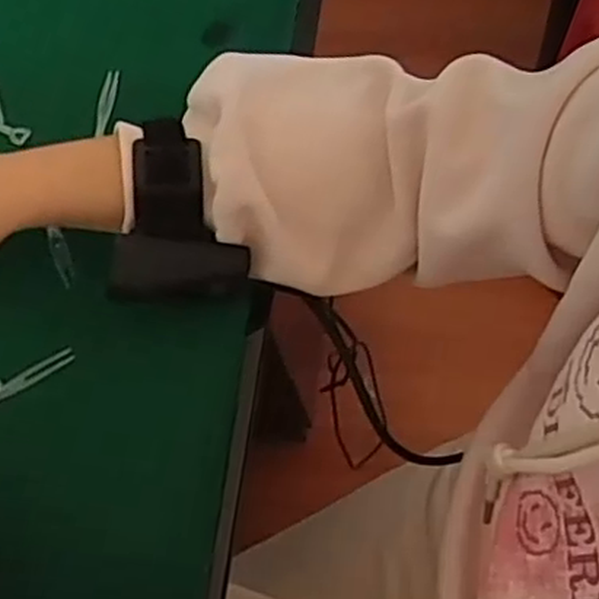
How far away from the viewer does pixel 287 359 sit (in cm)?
107.5

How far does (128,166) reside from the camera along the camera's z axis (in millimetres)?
436

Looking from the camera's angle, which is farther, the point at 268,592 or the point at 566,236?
the point at 268,592

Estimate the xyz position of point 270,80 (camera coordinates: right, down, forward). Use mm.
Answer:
(-17, -123, 465)

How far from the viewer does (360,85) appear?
0.461 metres

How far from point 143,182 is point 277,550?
0.320 m

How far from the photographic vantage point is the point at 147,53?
55.5 centimetres

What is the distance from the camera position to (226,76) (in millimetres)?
455

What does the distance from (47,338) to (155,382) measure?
0.069m

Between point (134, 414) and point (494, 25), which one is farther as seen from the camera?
point (494, 25)

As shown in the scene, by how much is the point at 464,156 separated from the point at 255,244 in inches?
4.75

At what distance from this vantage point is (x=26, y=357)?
1.679ft

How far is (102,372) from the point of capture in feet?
1.697

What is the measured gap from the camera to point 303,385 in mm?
1100

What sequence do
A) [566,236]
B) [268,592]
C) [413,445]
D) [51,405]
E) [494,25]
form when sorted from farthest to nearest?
[494,25] → [413,445] → [268,592] → [51,405] → [566,236]

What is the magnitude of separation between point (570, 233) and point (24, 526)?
347 mm

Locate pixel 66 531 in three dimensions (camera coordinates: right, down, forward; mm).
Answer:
(-135, 134, 510)

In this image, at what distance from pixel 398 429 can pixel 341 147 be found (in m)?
0.714

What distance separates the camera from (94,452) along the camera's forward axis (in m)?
0.520

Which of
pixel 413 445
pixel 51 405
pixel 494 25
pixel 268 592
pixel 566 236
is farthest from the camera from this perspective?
pixel 494 25

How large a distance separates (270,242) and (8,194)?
13.5 centimetres

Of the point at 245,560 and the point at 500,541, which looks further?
the point at 245,560

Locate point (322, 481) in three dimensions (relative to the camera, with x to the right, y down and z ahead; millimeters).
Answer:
(32, 236, 1116)
